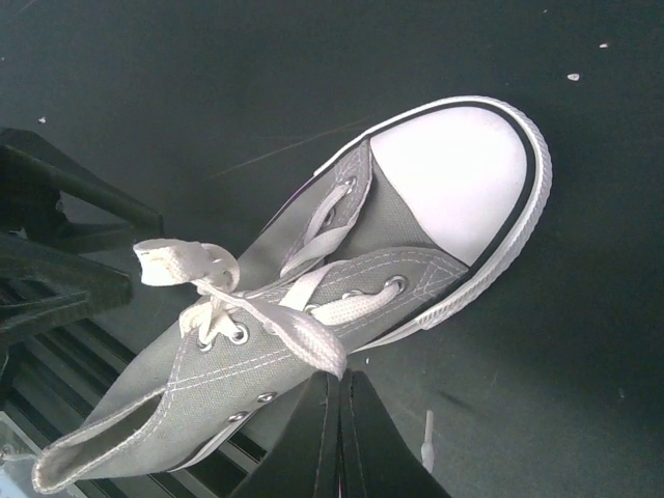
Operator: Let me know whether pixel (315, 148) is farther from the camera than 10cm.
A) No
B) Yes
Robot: B
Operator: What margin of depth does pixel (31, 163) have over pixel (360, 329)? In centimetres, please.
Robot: 3cm
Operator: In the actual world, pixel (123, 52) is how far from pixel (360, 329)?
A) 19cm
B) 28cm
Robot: B
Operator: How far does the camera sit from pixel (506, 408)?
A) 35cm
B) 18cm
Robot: B
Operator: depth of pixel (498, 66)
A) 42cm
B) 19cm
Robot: B
